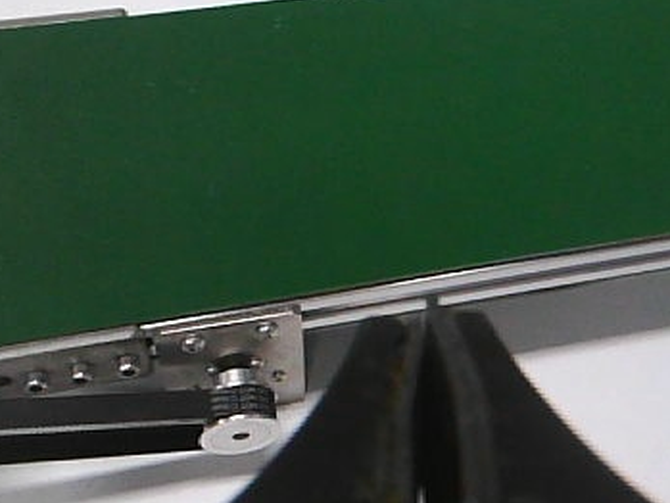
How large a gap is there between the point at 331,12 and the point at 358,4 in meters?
0.013

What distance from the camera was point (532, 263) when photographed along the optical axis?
13.12 inches

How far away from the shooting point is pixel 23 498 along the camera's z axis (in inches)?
14.35

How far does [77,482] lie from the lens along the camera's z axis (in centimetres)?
36.7

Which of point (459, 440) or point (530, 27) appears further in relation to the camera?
point (530, 27)

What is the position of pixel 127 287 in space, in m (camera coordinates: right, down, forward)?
(-0.070, 0.011, 0.329)

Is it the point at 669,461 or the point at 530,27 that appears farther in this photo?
the point at 530,27

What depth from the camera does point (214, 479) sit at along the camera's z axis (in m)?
0.365

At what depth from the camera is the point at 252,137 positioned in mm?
365

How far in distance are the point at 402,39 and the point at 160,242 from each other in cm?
13.5

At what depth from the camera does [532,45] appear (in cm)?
38.9

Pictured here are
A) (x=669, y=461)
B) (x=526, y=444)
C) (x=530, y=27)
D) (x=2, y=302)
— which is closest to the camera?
(x=526, y=444)

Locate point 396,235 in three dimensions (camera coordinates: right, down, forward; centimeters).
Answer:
(2.2, -0.6, 33.8)

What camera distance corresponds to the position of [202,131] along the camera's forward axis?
1.204ft

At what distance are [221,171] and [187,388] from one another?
0.079 meters

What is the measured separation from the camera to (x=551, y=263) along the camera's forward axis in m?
0.334

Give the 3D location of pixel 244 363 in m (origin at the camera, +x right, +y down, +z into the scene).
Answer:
(-0.031, 0.039, 0.341)

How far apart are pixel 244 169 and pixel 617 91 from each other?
0.504 ft

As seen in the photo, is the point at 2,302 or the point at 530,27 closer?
the point at 2,302

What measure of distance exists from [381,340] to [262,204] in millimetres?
239

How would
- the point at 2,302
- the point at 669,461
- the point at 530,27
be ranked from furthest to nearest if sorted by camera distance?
the point at 530,27, the point at 669,461, the point at 2,302

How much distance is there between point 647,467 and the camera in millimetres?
361
